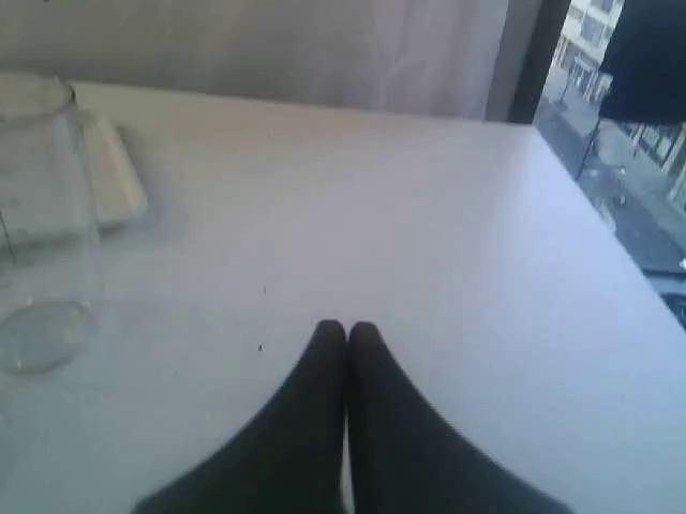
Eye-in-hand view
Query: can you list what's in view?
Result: clear container, pale flat object, white table, dark gripper, window
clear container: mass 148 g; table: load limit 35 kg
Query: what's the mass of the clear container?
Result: 148 g
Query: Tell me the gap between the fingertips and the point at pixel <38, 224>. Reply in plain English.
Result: The point at pixel <38, 224> is 22.1 centimeters away.
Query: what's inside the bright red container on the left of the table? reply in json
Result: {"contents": null, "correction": "the container on the left is clear, not bright red, and it looks empty"}
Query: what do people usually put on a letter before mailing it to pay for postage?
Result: a stamp
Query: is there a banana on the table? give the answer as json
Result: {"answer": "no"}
